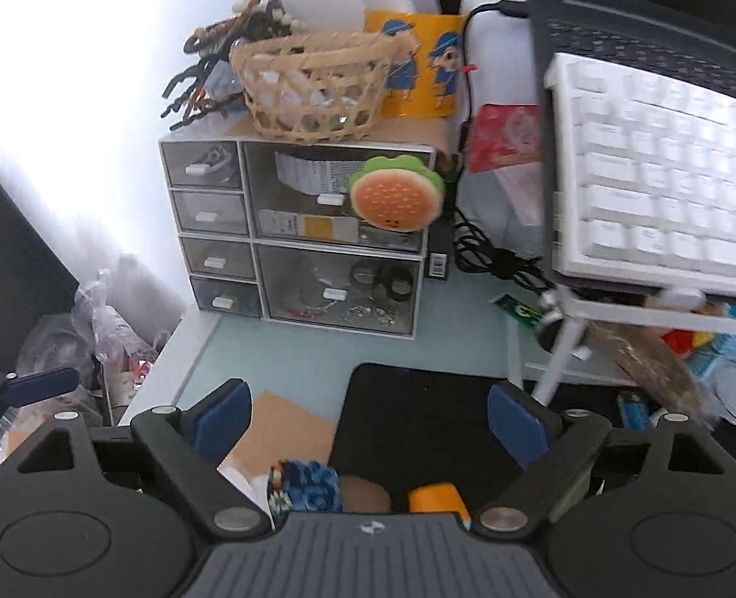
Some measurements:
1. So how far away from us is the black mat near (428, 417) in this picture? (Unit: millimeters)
Close to 351 mm.
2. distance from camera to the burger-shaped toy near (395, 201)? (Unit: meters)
I'd estimate 0.296 m.
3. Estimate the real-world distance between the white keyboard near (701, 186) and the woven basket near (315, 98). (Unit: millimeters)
They're about 239 mm apart.
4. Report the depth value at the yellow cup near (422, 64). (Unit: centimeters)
It's roughly 32.1 cm from the lens.
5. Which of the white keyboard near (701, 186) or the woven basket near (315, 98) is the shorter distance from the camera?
The white keyboard is closest.
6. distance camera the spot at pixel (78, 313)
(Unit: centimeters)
Maybe 59.8 cm.
